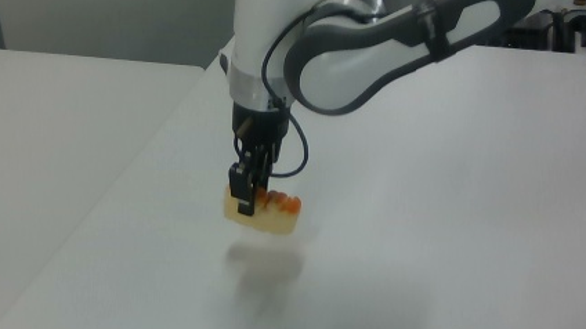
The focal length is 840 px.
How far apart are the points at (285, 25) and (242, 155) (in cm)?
19.4
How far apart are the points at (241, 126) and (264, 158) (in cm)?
6.0
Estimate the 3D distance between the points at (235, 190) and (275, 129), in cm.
10.4
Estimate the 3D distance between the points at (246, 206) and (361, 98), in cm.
28.6
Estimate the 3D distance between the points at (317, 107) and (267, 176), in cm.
26.9
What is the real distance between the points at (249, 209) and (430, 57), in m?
0.368
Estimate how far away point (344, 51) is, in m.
0.877
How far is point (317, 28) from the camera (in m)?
0.903
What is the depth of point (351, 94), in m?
0.901
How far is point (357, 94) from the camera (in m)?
0.903
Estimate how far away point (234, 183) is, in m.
1.107
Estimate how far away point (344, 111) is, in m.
0.932
